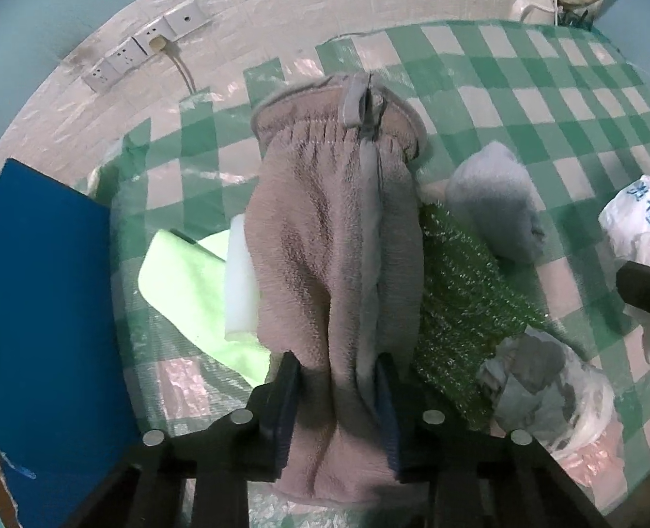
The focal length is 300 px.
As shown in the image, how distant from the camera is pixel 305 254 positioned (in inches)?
4.66

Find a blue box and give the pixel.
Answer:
(46, 306)

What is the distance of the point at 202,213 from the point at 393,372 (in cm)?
15.0

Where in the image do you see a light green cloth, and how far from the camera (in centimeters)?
(181, 287), 15.9 centimeters

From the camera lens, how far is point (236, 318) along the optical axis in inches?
5.86

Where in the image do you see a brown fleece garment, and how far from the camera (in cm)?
[331,247], 11.7 cm

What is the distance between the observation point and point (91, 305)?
0.531 feet

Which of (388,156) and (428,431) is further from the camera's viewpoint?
(388,156)

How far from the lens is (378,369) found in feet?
0.339

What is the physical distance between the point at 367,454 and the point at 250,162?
7.08 inches

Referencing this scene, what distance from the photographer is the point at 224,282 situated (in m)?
0.158

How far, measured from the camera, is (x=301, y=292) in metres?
0.114

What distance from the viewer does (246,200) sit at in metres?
0.179

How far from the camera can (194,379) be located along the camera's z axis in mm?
148

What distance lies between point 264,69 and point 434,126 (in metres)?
0.135

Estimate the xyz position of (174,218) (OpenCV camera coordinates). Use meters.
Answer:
(-0.100, -0.031, 0.179)

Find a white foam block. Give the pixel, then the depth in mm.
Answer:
[239,287], 153 mm

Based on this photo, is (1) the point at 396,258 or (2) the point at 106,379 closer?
(1) the point at 396,258

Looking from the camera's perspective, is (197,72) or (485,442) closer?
(485,442)

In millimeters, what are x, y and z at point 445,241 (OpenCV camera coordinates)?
(59, -12, 139)

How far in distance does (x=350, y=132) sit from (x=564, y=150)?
7.08 inches
